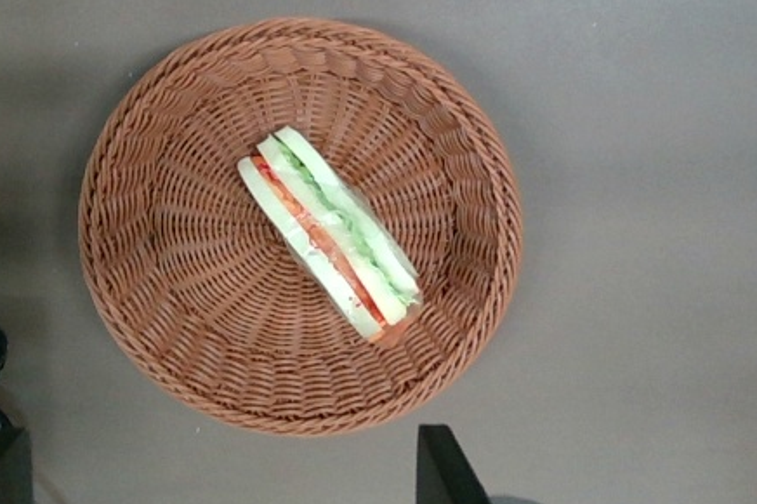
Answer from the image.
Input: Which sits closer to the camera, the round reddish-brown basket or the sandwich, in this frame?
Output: the sandwich
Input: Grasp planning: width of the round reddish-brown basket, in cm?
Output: 29.0 centimetres
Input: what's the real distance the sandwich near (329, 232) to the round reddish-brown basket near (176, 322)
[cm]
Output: 16.0 centimetres
